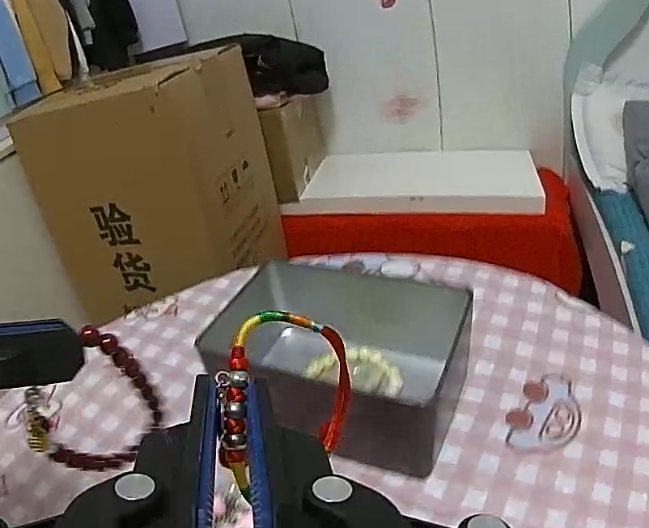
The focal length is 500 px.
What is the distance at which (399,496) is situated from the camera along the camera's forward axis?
25.1 cm

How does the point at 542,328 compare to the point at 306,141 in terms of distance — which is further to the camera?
the point at 306,141

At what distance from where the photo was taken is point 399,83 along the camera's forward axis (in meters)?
1.357

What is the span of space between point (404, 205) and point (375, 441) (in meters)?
1.011

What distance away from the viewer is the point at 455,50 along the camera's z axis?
4.139 feet

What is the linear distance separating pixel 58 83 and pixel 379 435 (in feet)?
3.792

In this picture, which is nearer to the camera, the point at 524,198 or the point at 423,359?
the point at 423,359

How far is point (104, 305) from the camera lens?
3.692ft

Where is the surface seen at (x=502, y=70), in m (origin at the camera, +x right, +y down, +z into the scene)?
(0.511, -0.525, 1.257)

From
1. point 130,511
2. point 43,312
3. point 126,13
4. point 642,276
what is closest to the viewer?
point 130,511

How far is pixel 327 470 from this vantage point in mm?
89

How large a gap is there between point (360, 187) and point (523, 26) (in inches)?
25.35

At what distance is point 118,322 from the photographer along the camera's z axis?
41.5cm

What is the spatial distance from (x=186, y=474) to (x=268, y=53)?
1.169 metres

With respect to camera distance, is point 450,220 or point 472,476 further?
point 450,220

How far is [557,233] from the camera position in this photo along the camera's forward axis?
43.52 inches

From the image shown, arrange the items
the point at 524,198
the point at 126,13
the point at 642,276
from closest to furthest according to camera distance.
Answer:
the point at 642,276 → the point at 524,198 → the point at 126,13

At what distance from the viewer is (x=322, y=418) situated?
10.28 inches

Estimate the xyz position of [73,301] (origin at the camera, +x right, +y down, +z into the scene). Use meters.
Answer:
(-0.620, 0.095, 1.132)

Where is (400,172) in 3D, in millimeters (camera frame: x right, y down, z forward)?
(210, -243, 1330)

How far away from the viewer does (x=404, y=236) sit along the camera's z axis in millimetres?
1213

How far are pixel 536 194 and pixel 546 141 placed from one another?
310mm

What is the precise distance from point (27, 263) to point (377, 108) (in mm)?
1037
